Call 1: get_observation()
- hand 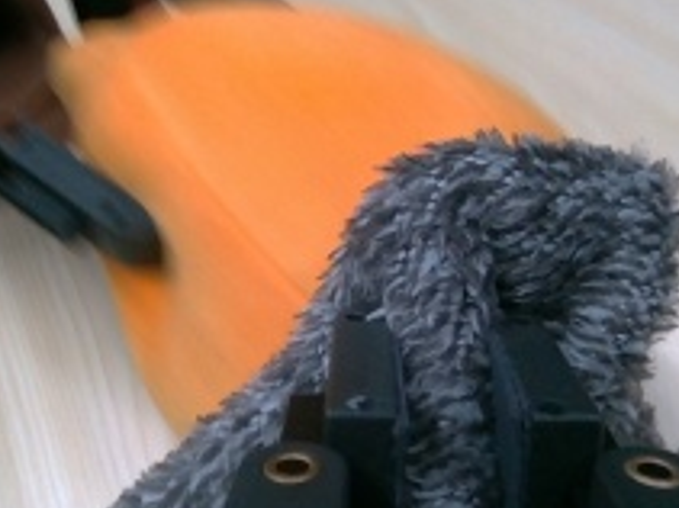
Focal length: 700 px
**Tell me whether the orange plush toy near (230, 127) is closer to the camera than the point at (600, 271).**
no

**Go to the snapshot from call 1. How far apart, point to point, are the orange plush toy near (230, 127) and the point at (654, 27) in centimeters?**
roughly 24.2 cm

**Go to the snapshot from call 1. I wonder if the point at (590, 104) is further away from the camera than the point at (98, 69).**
yes

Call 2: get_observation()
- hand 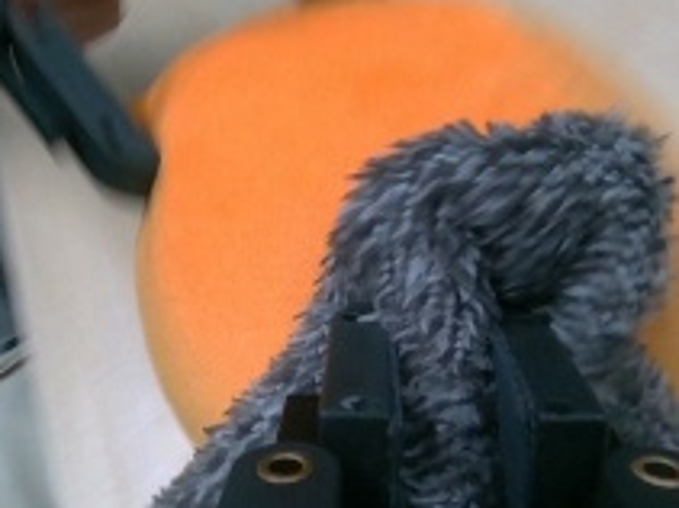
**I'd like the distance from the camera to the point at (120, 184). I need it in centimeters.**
roughly 15.0 cm

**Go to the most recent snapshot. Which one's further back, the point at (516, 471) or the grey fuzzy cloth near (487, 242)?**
the grey fuzzy cloth near (487, 242)

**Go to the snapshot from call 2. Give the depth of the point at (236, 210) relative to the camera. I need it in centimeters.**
roughly 13.4 cm

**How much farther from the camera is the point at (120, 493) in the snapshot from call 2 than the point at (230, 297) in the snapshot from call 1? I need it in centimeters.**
5.7 cm

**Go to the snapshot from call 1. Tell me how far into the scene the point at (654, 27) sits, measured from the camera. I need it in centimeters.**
roughly 30.9 cm

